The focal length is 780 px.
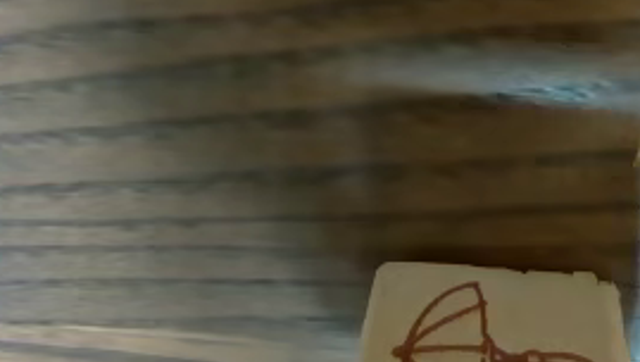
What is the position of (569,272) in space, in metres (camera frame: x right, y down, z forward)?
(0.031, 0.011, 0.093)

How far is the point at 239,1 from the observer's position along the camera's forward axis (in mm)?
85

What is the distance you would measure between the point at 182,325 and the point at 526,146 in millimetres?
58

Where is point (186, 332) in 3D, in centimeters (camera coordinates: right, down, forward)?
(-1.8, 2.2, 11.7)

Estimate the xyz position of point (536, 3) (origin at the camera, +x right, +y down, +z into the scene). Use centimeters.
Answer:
(2.2, -1.8, 7.5)

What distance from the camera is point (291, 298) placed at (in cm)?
10.8

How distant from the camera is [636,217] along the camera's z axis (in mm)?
86

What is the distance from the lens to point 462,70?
82 millimetres

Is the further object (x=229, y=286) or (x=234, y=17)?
(x=229, y=286)

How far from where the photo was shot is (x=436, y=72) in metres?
0.083

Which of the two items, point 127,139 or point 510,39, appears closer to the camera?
point 510,39

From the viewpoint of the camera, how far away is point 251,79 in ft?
0.295

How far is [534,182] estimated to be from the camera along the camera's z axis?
87 mm

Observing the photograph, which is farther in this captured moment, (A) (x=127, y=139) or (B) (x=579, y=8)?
(A) (x=127, y=139)

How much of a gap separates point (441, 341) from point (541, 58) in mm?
34

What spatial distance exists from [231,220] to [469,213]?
3.1 centimetres

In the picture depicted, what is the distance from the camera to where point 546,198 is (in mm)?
88

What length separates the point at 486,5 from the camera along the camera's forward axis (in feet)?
0.253

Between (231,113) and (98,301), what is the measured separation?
0.041m
